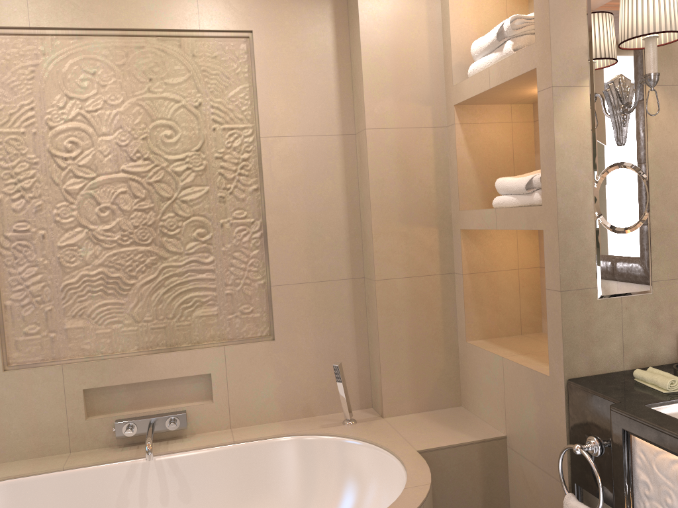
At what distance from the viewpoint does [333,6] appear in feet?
8.37

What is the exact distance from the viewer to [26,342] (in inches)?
91.9

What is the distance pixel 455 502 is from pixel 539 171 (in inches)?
50.5

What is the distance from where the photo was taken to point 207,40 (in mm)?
2453

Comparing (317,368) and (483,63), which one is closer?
(483,63)

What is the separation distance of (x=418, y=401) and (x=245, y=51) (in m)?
1.68

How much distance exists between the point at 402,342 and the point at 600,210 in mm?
1018

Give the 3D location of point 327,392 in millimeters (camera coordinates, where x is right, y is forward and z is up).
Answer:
(-52, 2626, -620)

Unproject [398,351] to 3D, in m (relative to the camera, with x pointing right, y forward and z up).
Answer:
(0.26, 2.54, -0.42)

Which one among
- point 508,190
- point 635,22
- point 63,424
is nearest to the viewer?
point 635,22

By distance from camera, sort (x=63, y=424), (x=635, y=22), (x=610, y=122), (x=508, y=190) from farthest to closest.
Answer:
1. (x=63, y=424)
2. (x=508, y=190)
3. (x=610, y=122)
4. (x=635, y=22)

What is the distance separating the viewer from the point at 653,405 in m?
1.60

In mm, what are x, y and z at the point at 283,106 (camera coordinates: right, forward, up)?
(-240, 2517, 634)

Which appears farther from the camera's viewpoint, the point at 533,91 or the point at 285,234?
the point at 285,234

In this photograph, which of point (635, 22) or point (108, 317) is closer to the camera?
point (635, 22)

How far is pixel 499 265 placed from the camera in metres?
2.56

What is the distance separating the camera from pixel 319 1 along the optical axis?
254cm

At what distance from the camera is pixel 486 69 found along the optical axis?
2.19 meters

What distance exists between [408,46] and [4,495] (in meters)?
2.36

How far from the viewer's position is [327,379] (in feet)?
8.60

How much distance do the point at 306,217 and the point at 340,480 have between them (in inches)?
43.1

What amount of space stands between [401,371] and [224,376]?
76 centimetres

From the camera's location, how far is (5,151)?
229 centimetres
